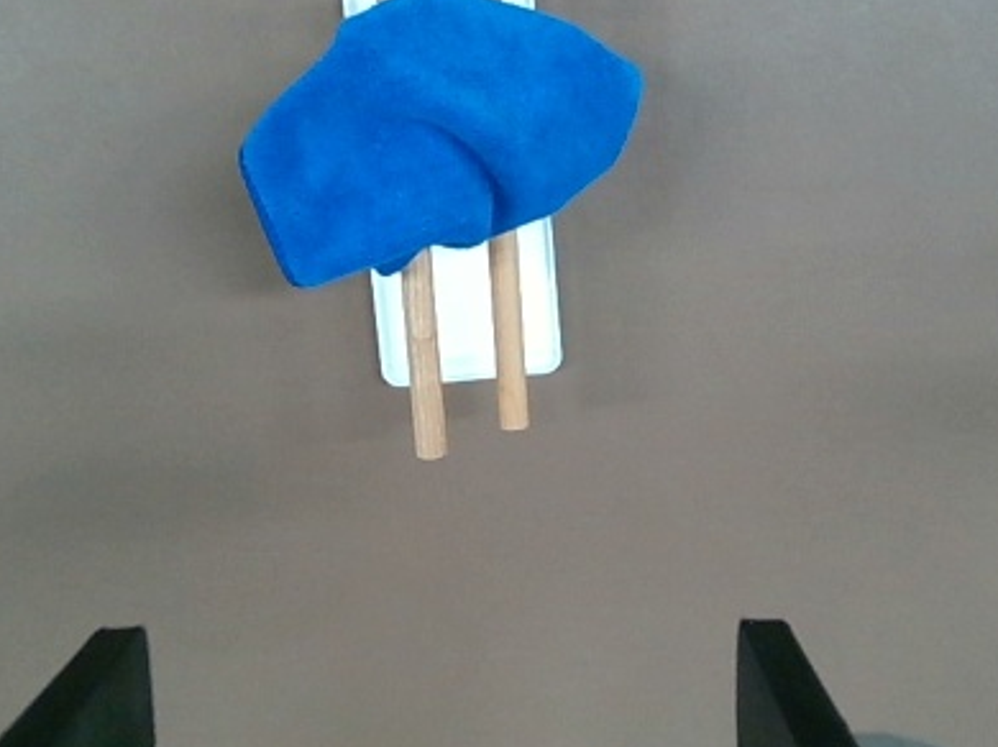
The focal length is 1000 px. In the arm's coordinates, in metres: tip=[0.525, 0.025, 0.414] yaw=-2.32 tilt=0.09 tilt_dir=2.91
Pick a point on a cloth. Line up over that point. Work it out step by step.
Cloth: pixel (456, 113)
Going straight down, the gripper lands at: (463, 271)
Error right in the image ≈ 0.001 m
Error up in the image ≈ 0.084 m
Image right, in the arm's axes = (cos(yaw), sin(yaw)) = (cos(-2.32), sin(-2.32)) = (-0.681, -0.732)
Image up, in the arm's axes = (-sin(yaw), cos(yaw)) = (0.732, -0.681)
Move = error right × image right + error up × image up = 0.001 × (-0.681, -0.732) + 0.084 × (0.732, -0.681) = (0.061, -0.058) m
Target = tip + move = (0.525, 0.025) + (0.061, -0.058) = (0.586, -0.033) m
Length of the move = √(0.061² + (-0.058)²) = 0.084 m
Lined up already (within 0.02 m)? 0.084 ≥ 0.02, so no
